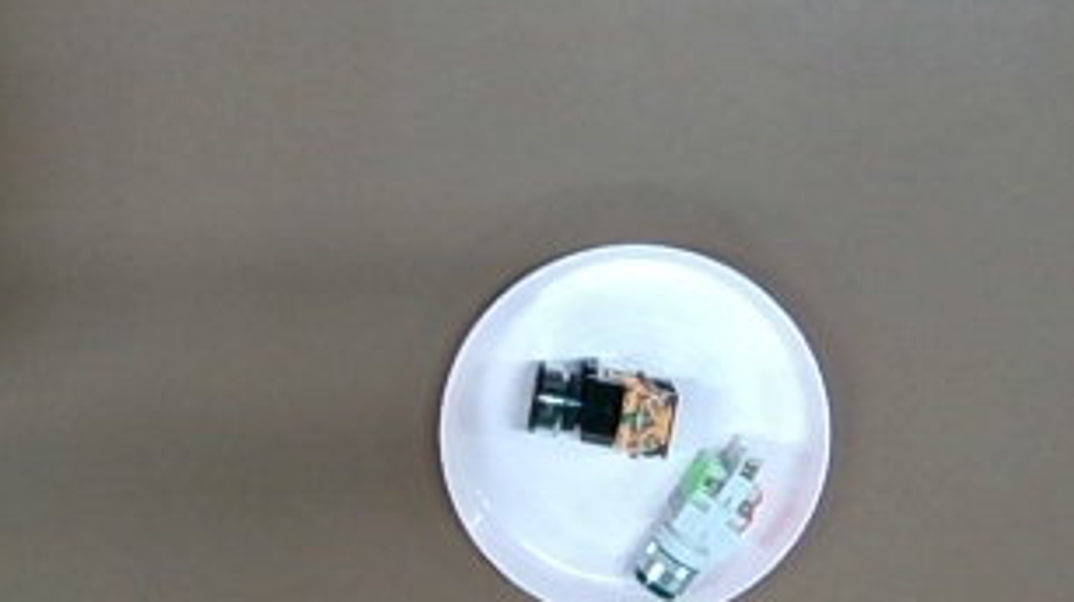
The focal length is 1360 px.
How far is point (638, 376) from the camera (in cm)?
64.8
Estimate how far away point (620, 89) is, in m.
0.633
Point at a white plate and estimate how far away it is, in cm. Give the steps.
Pixel: (561, 509)
Edge pixels: (442, 434), (830, 434)
Size in the image = 830 - 442 = 388 px
Real size ≈ 18.5 cm
Distance from the camera = focal length * real size / size in the image = 1360 * 18.5 / 388 = 64.8 cm
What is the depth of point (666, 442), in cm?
64.5
